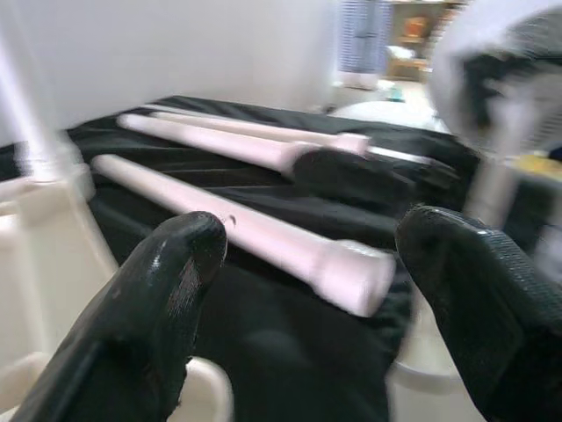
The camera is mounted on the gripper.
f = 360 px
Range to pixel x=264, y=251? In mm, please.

286 mm

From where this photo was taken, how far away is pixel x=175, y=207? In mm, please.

338 mm

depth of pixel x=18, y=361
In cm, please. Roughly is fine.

18 cm

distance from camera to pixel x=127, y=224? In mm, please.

324 mm

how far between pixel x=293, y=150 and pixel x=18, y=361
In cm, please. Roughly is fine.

31 cm

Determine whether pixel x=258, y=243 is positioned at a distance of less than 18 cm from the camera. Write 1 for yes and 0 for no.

0

